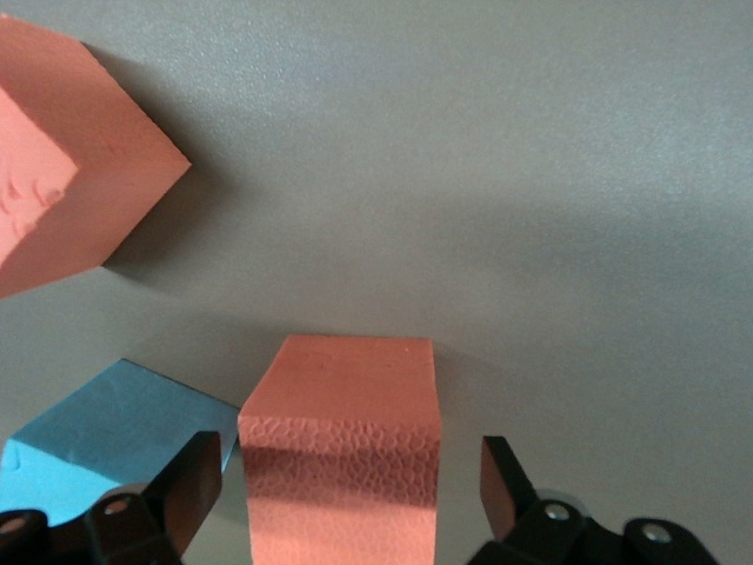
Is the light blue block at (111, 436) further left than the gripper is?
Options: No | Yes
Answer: Yes
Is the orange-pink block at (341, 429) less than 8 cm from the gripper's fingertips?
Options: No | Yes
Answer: Yes
